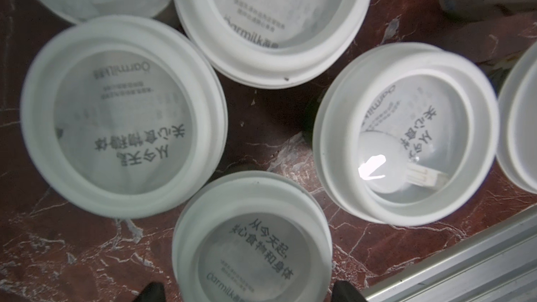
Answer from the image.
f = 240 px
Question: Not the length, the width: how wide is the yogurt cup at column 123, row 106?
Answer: 6.9 cm

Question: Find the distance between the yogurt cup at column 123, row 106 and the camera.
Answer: 9.2 cm

